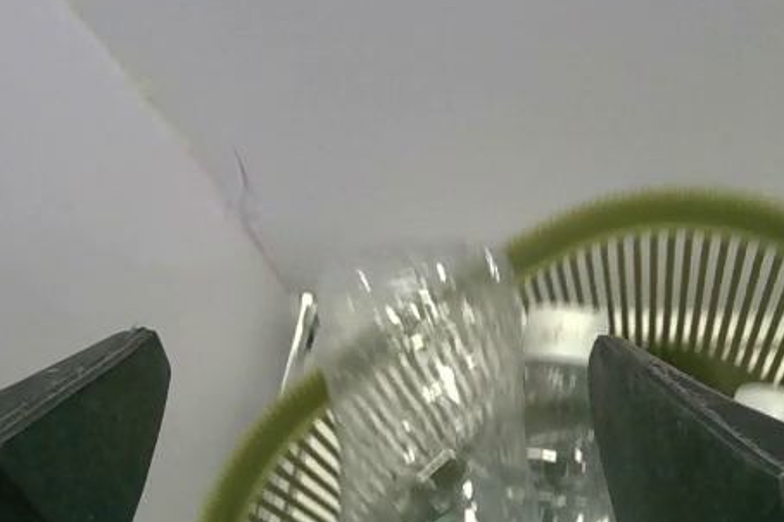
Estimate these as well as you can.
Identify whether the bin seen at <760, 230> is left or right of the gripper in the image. Right
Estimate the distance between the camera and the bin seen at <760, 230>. 10.0 inches
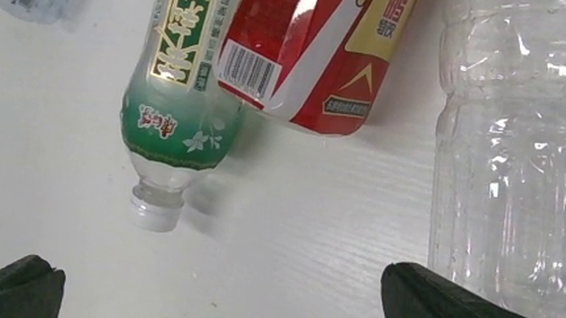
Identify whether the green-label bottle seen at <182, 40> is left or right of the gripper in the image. Left
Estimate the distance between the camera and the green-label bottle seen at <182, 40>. 10.8 inches
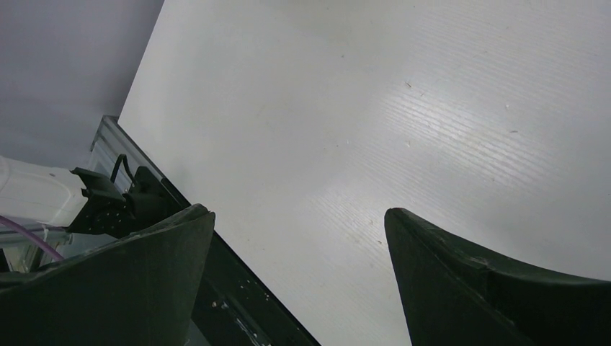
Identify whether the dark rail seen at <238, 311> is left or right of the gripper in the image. Left
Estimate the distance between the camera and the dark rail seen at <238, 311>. 17.0 inches
